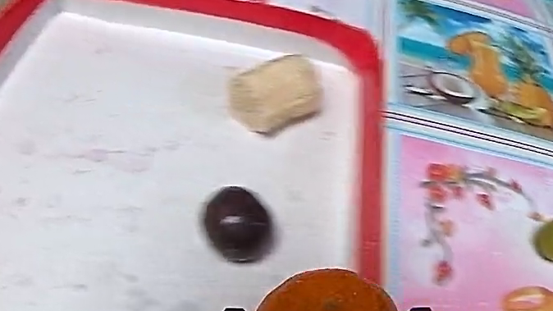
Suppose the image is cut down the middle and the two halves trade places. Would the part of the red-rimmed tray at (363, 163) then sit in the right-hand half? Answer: no
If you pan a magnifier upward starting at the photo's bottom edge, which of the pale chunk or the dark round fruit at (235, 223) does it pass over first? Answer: the dark round fruit
